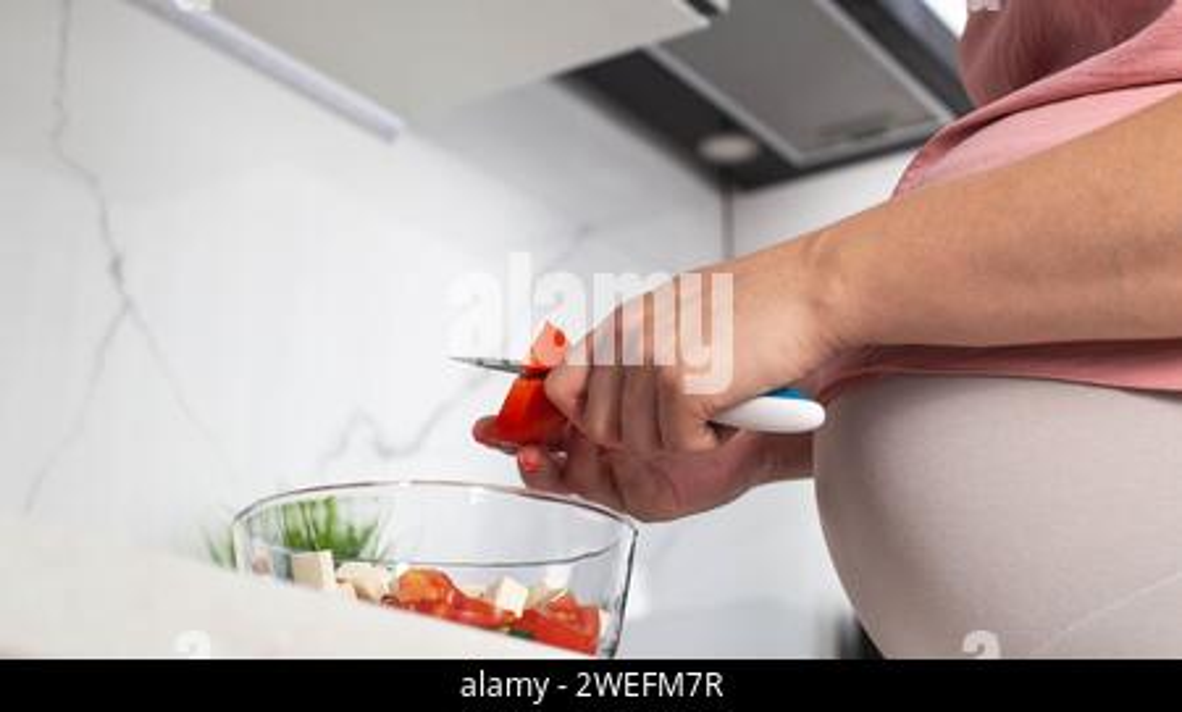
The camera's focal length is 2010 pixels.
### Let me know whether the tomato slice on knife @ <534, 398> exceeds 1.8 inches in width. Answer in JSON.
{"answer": false}

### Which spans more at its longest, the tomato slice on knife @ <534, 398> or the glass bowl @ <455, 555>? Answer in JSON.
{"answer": "glass bowl"}

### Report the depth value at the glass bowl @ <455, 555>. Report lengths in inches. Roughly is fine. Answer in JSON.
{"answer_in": 45}

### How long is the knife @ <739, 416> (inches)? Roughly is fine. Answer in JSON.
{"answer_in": 7}

